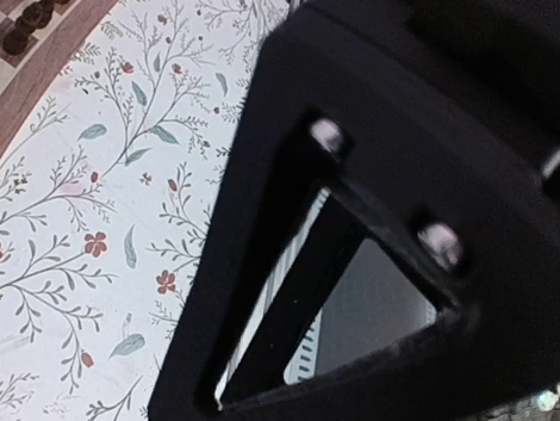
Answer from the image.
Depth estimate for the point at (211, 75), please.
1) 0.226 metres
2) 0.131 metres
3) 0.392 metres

3)

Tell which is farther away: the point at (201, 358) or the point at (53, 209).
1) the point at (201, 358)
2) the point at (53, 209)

2)

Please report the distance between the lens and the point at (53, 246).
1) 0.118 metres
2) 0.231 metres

2)

